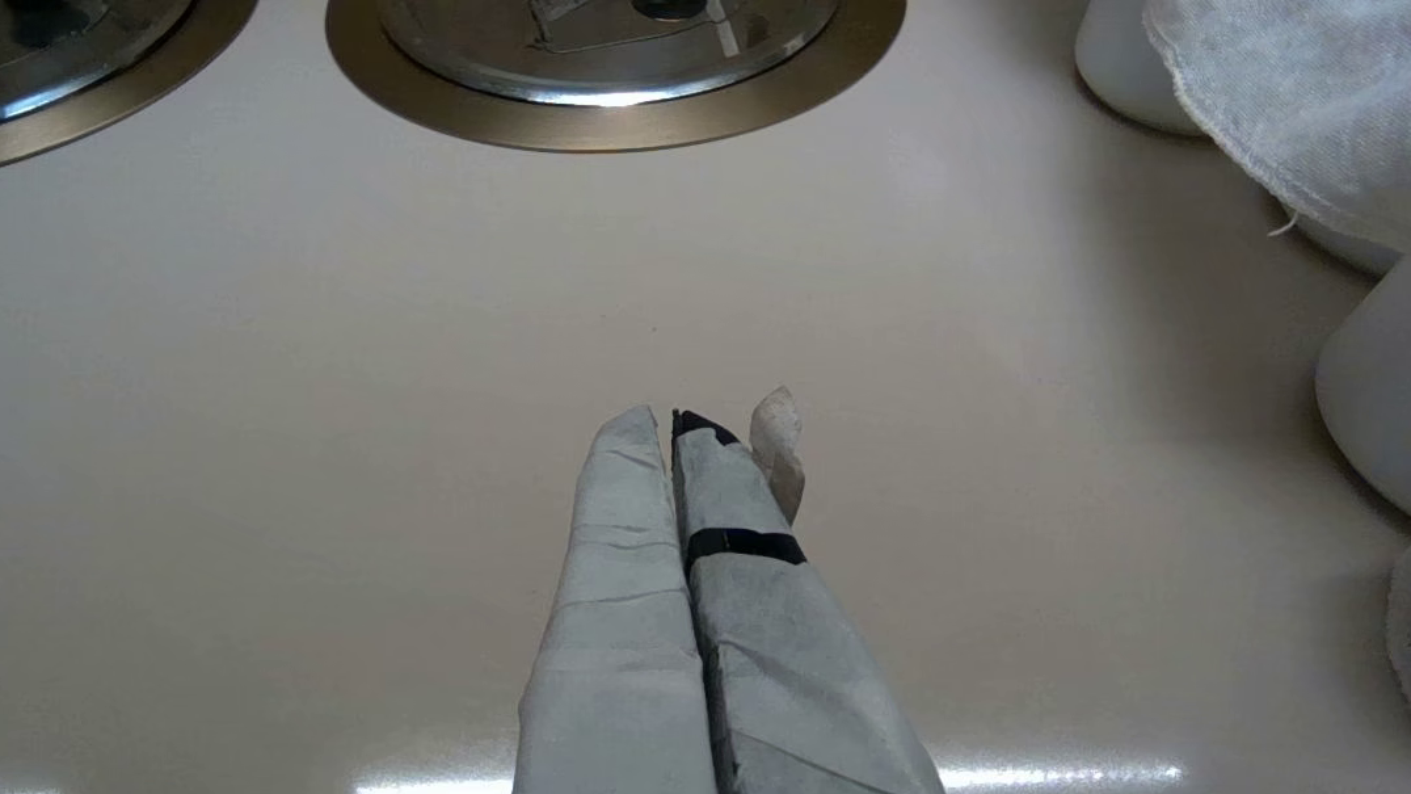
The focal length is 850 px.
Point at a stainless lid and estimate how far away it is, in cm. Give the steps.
Location: (534, 50)
Opposite edges: (407, 53), (795, 53)
Span in the image = 795 - 407 = 388 px
Real span: about 19.2 cm
Distance = focal length * real span / span in the image = 850 * 19.2 / 388 = 42.1 cm
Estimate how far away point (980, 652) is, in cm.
23.4
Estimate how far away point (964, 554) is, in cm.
25.2
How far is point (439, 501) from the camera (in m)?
0.270
